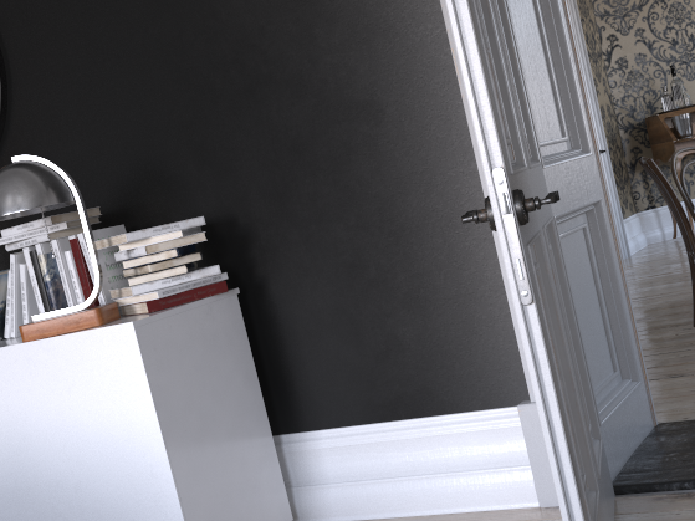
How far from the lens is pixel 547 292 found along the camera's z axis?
109 inches

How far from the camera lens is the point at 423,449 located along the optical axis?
12.0ft

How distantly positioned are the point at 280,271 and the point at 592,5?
7.57m

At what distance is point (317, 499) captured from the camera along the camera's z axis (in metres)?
3.88

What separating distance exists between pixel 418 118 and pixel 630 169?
7560mm

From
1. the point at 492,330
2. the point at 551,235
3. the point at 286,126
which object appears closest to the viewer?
the point at 551,235

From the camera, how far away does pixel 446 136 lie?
3472 mm

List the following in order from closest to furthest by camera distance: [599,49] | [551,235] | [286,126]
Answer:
[551,235], [286,126], [599,49]

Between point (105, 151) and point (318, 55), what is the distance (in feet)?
3.22

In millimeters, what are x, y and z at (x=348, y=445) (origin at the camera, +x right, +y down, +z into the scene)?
(5, 643, 3807)

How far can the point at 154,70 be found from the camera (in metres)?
3.97

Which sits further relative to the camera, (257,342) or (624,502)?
(257,342)

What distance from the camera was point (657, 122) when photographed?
1018 centimetres

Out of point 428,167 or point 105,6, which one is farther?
point 105,6

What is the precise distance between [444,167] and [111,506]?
1513 millimetres

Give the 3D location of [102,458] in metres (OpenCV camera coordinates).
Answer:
(-0.77, 0.63, 3.50)

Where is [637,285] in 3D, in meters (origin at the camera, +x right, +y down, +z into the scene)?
(2.12, 0.18, 8.01)

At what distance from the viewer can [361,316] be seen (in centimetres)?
372

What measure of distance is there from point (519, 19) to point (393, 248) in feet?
2.81

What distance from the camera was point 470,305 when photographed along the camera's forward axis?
3526 mm

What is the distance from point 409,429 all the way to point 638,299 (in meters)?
4.07

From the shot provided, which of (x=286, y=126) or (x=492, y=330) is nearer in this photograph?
(x=492, y=330)

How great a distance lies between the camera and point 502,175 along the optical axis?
232 centimetres
